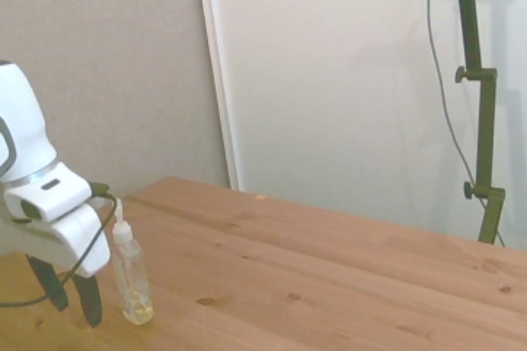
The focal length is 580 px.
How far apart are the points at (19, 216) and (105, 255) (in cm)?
10.6
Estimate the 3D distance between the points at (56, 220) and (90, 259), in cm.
5.9
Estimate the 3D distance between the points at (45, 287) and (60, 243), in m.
0.139
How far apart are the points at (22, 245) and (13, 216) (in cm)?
9.2
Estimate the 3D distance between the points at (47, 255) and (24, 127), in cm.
16.5
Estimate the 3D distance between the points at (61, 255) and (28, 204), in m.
0.078
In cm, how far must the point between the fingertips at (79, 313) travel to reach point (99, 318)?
4.8
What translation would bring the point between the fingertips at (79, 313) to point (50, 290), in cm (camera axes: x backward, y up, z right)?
-1.1, 2.7, -4.2
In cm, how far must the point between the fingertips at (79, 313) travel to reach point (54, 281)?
5.5
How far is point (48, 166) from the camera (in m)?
0.670
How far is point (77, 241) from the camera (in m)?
0.641
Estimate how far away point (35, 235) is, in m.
0.698
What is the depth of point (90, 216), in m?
0.657
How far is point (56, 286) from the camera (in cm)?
77.5
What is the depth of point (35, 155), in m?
0.659
